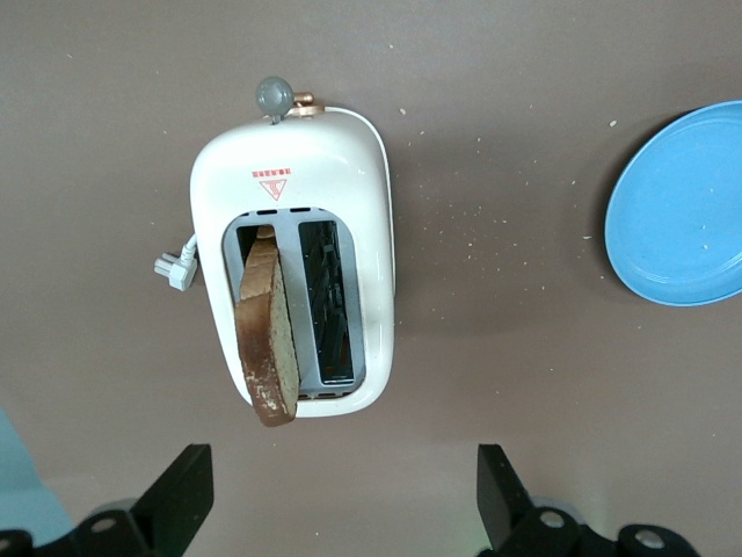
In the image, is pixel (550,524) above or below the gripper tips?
Pixel (550,524) appears below the gripper tips in the image.
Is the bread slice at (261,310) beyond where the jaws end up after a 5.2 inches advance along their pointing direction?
No.
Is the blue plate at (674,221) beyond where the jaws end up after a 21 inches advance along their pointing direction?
No.
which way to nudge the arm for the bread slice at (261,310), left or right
Confirmed: left.
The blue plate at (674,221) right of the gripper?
Yes.
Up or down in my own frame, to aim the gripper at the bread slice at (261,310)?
It's up in the gripper's frame.
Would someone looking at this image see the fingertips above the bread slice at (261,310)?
No.
